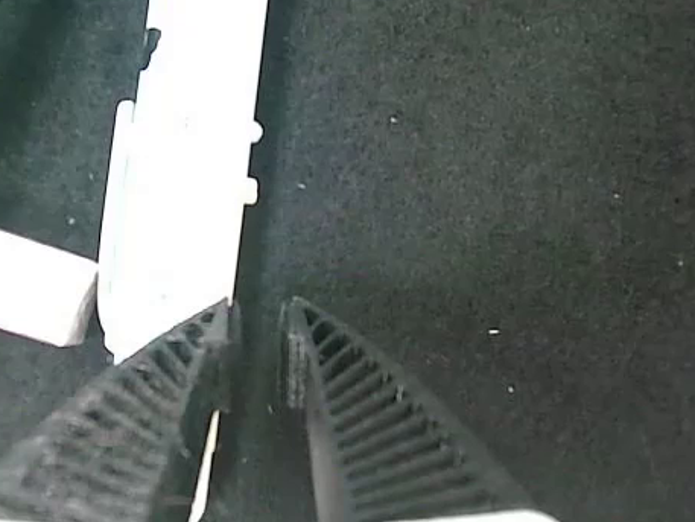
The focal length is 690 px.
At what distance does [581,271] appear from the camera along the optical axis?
0.473 ft

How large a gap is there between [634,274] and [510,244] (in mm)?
26

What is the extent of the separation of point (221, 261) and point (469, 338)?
0.171ft

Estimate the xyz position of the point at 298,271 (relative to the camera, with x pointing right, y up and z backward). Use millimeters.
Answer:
(-10, -2, -138)

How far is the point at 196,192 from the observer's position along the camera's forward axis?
0.418 feet

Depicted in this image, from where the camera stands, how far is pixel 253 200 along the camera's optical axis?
132 millimetres

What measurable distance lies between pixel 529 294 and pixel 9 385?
0.10m

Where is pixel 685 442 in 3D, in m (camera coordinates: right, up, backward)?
(0.067, -0.036, -0.146)

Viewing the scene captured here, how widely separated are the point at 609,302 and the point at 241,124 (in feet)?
0.27

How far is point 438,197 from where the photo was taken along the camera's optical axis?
0.14 meters

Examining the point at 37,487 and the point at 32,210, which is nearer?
the point at 37,487

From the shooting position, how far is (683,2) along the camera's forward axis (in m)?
0.15

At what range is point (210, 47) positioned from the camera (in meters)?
0.13

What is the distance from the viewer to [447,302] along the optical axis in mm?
141

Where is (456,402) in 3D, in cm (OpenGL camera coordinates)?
(2.1, -2.8, -14.1)

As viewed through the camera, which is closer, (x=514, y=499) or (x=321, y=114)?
(x=514, y=499)

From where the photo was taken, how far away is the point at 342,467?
0.299 feet

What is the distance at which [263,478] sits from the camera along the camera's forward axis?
0.14 m

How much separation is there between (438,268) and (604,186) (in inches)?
1.49

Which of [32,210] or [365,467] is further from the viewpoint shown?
[32,210]

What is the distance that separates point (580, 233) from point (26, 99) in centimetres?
11.5
